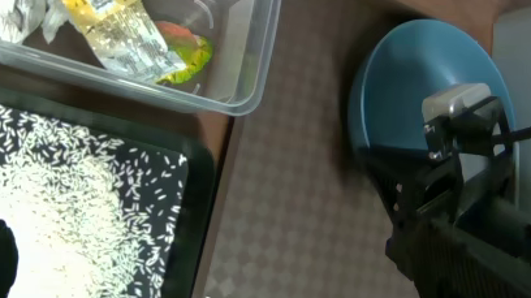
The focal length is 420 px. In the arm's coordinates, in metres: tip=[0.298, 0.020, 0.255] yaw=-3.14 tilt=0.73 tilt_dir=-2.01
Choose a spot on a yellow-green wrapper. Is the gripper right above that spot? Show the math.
Yellow-green wrapper: pixel (109, 5)
Where the gripper would land: (91, 191)
Error right in the image ≈ 0.000 m
Error up in the image ≈ 0.137 m
Image right, in the arm's axes = (cos(yaw), sin(yaw)) = (cos(-3.14), sin(-3.14)) = (-1.000, -0.002)
Image up, in the arm's axes = (-sin(yaw), cos(yaw)) = (0.002, -1.000)
Move = error right × image right + error up × image up = 0.000 × (-1.000, -0.002) + 0.137 × (0.002, -1.000) = (0.000, -0.137) m
Target = tip + move = (0.298, 0.020) + (0.000, -0.137) = (0.298, -0.117) m
Length of the move = √(0.000² + (-0.137)²) = 0.137 m
Lined up (within 0.02 m)? 0.137 ≥ 0.02, so no
